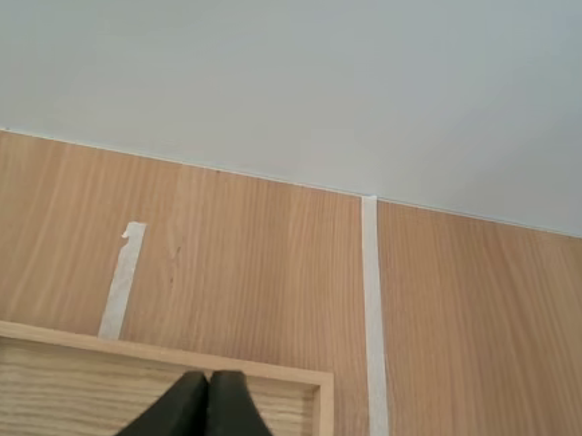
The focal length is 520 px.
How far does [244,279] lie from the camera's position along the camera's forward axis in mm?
341

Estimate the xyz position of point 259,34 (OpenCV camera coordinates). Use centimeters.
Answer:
(-1.8, -10.3, 30.0)

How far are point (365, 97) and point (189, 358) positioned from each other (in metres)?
0.191

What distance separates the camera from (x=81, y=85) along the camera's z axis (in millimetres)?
334

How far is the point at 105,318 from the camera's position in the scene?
0.304 m

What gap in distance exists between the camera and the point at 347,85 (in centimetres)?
32.6

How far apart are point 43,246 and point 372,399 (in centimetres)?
22.7

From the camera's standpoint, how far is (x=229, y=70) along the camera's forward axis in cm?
32.1

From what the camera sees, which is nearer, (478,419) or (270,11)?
(270,11)

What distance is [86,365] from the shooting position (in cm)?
27.6

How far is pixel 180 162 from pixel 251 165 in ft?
0.174

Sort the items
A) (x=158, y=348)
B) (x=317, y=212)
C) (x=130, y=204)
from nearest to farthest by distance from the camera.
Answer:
1. (x=158, y=348)
2. (x=130, y=204)
3. (x=317, y=212)

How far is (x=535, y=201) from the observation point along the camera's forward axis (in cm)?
40.4

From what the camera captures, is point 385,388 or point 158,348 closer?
point 158,348

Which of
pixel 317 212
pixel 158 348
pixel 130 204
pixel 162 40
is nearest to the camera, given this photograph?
pixel 158 348

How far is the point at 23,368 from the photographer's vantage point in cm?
26.8

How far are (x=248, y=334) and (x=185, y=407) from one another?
9.07 inches

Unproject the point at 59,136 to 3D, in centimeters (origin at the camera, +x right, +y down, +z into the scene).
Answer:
(-16.7, -5.9, 37.2)

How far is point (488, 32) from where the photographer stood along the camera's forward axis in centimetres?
29.4

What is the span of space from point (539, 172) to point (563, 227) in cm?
7.7

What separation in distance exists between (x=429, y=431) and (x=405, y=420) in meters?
0.016

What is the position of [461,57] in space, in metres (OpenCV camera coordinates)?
(0.098, -0.092, 0.307)

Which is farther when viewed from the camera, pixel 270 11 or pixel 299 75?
pixel 299 75
